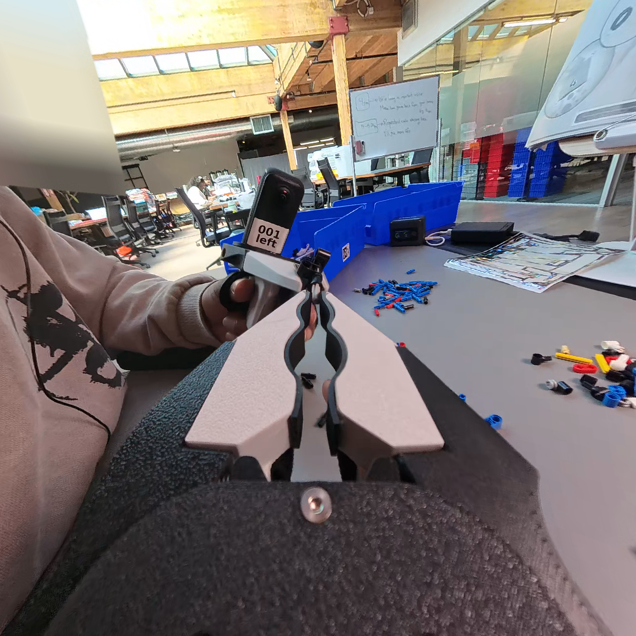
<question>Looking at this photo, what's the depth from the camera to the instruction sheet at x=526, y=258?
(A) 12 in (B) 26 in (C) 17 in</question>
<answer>(C)</answer>
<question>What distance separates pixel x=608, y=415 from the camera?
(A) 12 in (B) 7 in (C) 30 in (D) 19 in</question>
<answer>(B)</answer>
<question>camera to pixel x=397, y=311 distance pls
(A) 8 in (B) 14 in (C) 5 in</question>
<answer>(B)</answer>
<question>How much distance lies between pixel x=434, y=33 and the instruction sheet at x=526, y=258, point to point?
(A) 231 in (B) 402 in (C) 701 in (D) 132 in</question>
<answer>(A)</answer>
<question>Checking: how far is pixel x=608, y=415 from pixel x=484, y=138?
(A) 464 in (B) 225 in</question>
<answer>(B)</answer>
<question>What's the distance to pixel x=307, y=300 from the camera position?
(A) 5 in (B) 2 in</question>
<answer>(A)</answer>
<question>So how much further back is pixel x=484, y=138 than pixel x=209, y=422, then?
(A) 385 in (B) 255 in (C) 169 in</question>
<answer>(C)</answer>
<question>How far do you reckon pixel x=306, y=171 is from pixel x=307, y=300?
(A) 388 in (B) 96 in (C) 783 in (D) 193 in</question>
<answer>(D)</answer>
